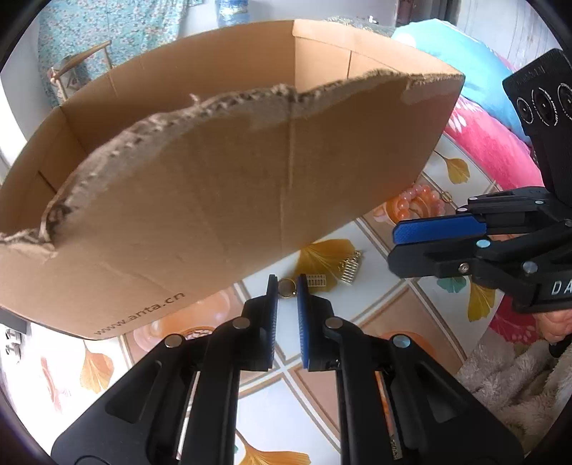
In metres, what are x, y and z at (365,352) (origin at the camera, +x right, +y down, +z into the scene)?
(0.025, 0.041, 0.060)

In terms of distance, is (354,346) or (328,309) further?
(328,309)

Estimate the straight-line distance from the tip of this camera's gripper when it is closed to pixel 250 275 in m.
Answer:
0.03

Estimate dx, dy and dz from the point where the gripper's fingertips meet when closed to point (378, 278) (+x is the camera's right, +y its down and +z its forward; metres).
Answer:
(0.060, -0.001, 0.003)

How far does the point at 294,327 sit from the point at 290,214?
6.6cm

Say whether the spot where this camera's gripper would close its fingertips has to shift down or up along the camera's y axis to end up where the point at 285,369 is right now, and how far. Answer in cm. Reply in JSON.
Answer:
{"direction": "down", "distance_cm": 4.5}

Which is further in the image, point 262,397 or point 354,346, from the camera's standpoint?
point 262,397

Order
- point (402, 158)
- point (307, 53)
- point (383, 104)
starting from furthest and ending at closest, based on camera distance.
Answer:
point (307, 53)
point (402, 158)
point (383, 104)

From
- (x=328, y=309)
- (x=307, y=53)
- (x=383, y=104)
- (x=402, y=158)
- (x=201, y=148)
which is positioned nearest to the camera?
(x=201, y=148)

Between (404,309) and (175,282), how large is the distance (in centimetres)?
13.6

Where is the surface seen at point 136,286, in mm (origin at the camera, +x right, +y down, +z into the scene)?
(-68, 26, 78)

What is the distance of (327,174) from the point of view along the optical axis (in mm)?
90

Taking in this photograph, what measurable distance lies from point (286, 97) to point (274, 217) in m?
0.06

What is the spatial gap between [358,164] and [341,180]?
0.038 ft

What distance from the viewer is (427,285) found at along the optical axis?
0.13 meters

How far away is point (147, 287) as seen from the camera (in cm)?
8.4

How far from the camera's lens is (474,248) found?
0.07 m

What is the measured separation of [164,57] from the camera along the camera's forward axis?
0.15m

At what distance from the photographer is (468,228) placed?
0.303ft

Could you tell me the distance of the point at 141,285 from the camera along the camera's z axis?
0.08 meters

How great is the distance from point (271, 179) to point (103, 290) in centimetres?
8.6

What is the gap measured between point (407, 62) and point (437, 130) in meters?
0.06

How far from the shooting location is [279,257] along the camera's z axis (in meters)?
0.14

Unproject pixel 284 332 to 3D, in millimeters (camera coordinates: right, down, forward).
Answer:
(-2, 61, 117)

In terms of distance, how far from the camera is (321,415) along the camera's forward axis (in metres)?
0.09

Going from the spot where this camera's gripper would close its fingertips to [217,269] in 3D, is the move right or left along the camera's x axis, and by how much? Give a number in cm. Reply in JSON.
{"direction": "left", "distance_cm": 3.5}

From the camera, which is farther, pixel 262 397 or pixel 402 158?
pixel 402 158
